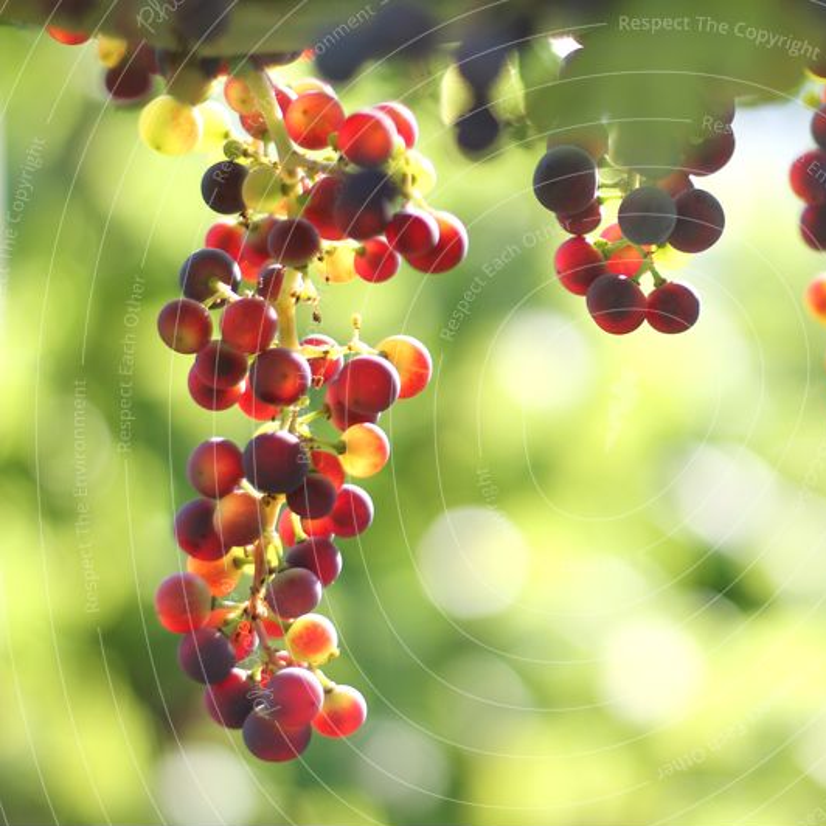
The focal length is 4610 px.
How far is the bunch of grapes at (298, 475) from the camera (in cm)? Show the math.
Opposite edges: (258, 70), (285, 763)
Real size ~ 16.1 cm
Size in pixels = sqrt((285 - 258)**2 + (763 - 70)**2) = 694 px
Depth = focal length * real size / size in pixels = 4610 * 16.1 / 694 = 106.9 cm
